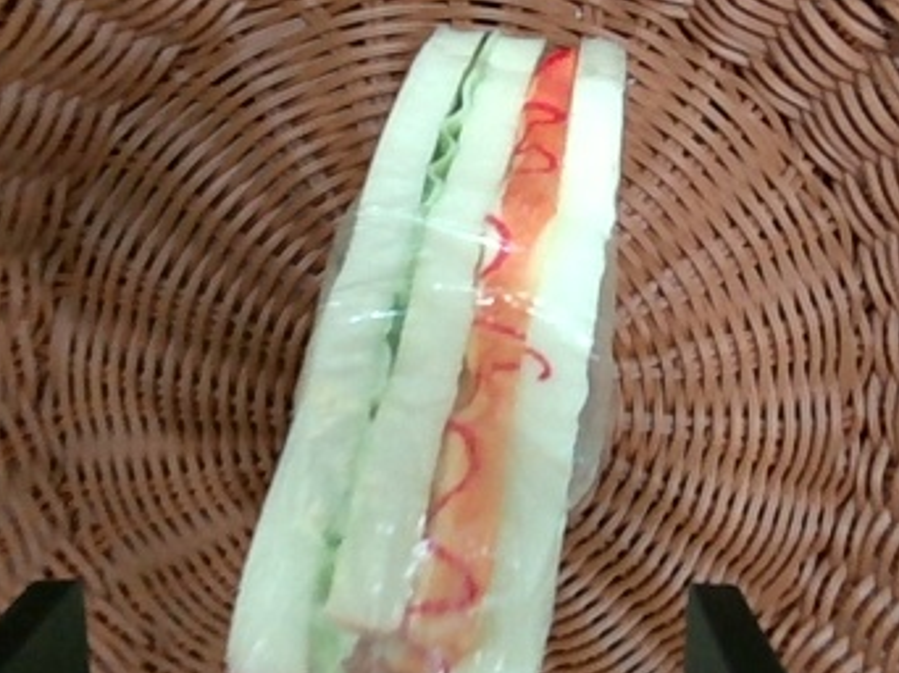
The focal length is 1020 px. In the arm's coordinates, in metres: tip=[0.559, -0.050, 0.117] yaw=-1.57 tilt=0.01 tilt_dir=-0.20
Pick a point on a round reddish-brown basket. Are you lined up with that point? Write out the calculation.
Round reddish-brown basket: at (103, 156)
Where the gripper would land: (394, 600)
Error right in the picture ≈ -0.079 m
Error up in the picture ≈ 0.067 m
Picture right, in the arm's axes = (cos(yaw), sin(yaw)) = (cos(-1.57), sin(-1.57)) = (0.001, -1.000)
Picture up, in the arm's axes = (-sin(yaw), cos(yaw)) = (1.000, 0.001)
Move = error right * picture right + error up * picture up = -0.079 * (0.001, -1.000) + 0.067 * (1.000, 0.001) = (0.067, 0.079) m
Target = tip + move = (0.559, -0.050) + (0.067, 0.079) = (0.626, 0.029) m
Length of the move = sqrt(0.067^2 + 0.079^2) = 0.104 m
Lined up (within 0.02 m)? 0.104 >= 0.02, so no
